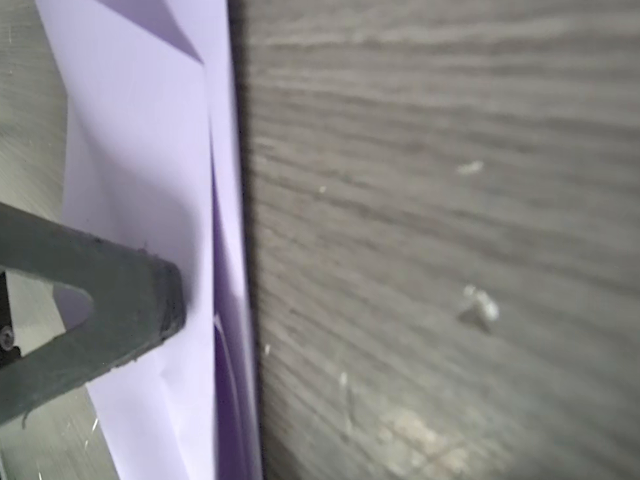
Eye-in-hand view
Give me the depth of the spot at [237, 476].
Around 0.087 m.

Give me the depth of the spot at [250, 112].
Around 0.083 m.

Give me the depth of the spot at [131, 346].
Around 0.080 m.

